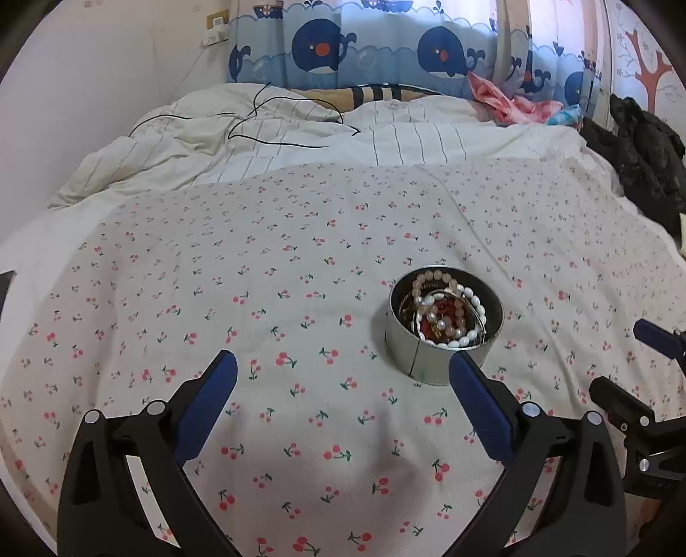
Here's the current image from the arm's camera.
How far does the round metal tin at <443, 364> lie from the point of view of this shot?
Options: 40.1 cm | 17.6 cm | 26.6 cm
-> 17.6 cm
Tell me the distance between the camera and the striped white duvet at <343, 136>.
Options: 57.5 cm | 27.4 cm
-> 57.5 cm
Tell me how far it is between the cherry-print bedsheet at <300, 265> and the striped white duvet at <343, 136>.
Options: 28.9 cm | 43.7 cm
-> 43.7 cm
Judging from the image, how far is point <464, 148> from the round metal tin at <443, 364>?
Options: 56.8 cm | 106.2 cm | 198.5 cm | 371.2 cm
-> 56.8 cm
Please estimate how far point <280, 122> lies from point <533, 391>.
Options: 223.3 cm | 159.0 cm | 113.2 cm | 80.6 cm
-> 80.6 cm
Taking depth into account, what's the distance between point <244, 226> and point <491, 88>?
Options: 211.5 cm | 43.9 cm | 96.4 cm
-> 96.4 cm
